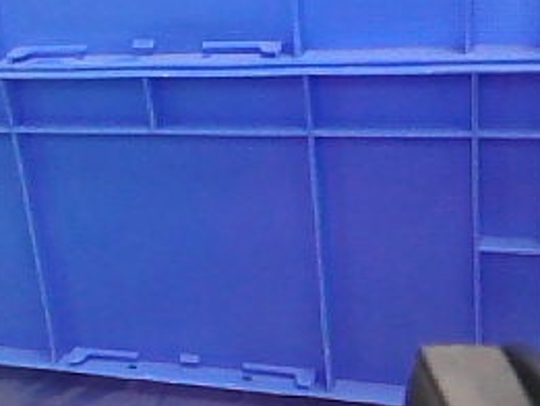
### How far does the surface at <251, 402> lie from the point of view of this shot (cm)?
48.6 cm

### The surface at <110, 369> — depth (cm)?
50.0 cm

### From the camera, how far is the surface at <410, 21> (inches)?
15.7 in

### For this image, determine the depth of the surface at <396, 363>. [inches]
18.3 in

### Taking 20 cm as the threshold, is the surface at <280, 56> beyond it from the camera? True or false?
True

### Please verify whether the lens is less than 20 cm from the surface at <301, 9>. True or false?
False

